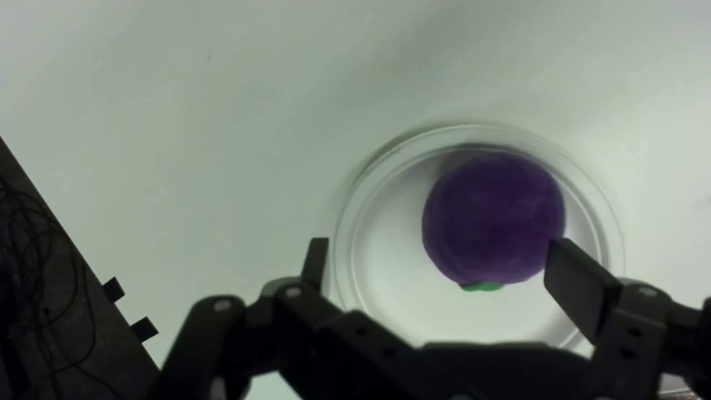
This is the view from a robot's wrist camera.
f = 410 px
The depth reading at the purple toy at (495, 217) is 20.3 cm.
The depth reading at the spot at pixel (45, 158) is 33.4 cm.
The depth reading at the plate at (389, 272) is 28.7 cm.
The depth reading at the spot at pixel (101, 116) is 31.2 cm.
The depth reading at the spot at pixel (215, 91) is 28.5 cm.
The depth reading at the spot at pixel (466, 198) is 21.1 cm.
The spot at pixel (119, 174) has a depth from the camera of 32.1 cm.
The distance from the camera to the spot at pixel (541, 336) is 27.0 cm.
